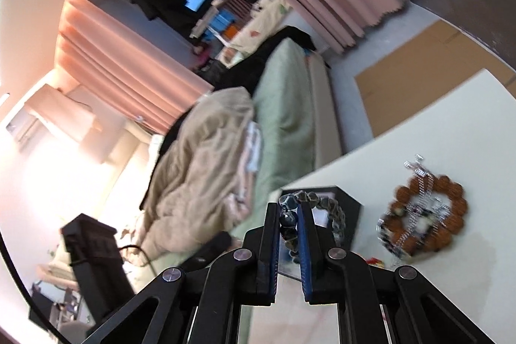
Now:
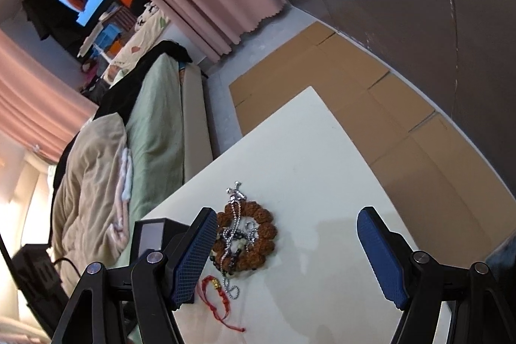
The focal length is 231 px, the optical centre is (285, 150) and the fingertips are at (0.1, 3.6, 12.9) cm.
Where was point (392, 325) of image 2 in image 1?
out of view
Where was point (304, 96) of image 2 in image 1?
[481, 79]
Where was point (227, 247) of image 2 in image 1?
[411, 224]
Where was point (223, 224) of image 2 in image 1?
[404, 200]
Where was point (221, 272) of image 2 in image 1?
[394, 253]
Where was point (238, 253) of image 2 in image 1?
[429, 230]
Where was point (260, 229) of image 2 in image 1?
[454, 205]
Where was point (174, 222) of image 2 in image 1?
[343, 193]
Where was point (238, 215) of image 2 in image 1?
[426, 189]
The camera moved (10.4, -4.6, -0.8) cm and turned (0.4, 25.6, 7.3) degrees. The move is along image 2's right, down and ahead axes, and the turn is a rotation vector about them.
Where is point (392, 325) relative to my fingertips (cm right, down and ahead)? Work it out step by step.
Same point in image 1: out of view, so can't triangulate
Depth by eye ≈ 13.3 cm
Right of the camera ≈ 8.8 cm
Down from the camera ≈ 14.3 cm
Offset = (right, down, depth) - fingertips = (8.8, 14.3, 13.3) - (0.1, 3.6, 12.9) = (8.7, 10.7, 0.4) cm
Between the fingers? no
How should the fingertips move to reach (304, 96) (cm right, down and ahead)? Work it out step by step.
Same point in image 1: (481, 79)
Lens distortion: too large to triangulate
Depth by eye ≈ 30.5 cm
Right of the camera ≈ 2.5 cm
Down from the camera ≈ -7.4 cm
Offset = (right, down, depth) - fingertips = (2.5, -7.4, 30.5) - (0.1, 3.6, 12.9) = (2.4, -11.0, 17.6) cm
Between the fingers? no
